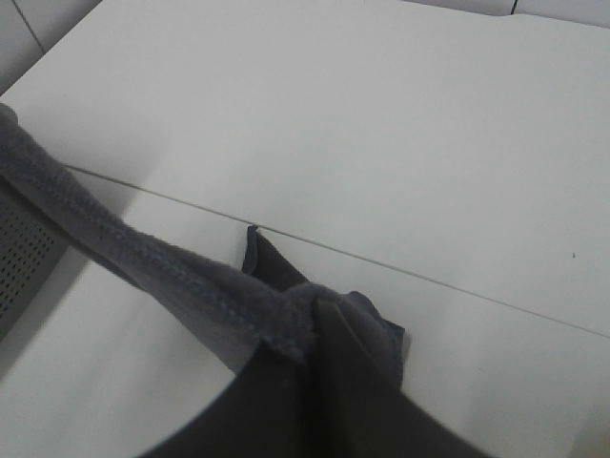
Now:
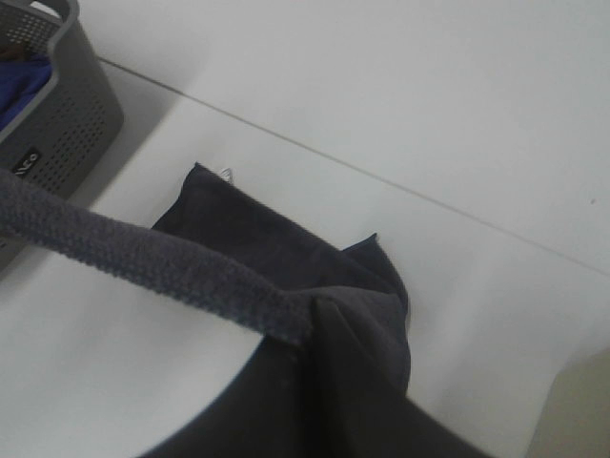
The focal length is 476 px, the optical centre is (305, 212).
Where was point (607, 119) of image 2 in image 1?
[580, 175]
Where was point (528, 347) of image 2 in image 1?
[538, 436]
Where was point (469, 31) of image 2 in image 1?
[429, 99]
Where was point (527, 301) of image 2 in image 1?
[529, 381]
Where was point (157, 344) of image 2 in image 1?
out of view
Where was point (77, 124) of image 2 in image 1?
[24, 238]
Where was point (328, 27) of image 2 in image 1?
[289, 108]
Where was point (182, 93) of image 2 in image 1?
[143, 189]
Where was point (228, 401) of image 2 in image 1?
on the gripper
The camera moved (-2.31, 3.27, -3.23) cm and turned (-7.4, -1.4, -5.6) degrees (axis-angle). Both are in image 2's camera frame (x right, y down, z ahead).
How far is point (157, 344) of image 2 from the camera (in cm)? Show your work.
Same point in image 1: out of view, so can't triangulate
Estimated depth ≈ 54.2 cm
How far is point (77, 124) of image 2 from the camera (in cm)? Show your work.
Same point in image 1: (24, 238)
Lens distortion: small
Without the rotation = (24, 238) rotated by (7.4, 1.4, 5.6) degrees = (40, 150)
Disparity in x = 40 - 77 = -37 px
Pixels from centre = 40 - 305 = -265 px
Depth = (focal length · move right - pixels from centre · move ahead) / disparity = (476 · (-2.31) - (-265) · (-3.23)) / (-37) = (-1099.56 - 855.95) / (-37) = -1955.51 / (-37) = 52.9 cm
